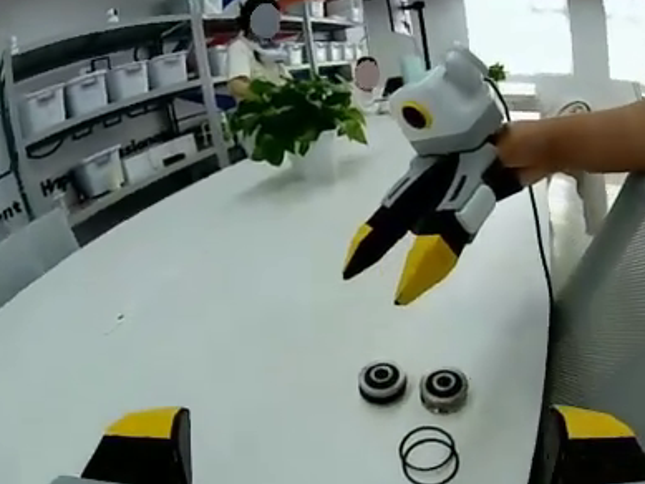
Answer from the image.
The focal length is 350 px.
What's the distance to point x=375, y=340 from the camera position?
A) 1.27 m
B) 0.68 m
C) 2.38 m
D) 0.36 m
D) 0.36 m
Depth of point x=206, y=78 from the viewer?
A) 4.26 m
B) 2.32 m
B) 2.32 m
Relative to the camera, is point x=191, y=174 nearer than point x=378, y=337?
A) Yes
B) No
B) No
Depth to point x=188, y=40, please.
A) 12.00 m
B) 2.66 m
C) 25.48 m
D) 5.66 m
B) 2.66 m
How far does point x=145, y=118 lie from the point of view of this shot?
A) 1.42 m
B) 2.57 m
B) 2.57 m
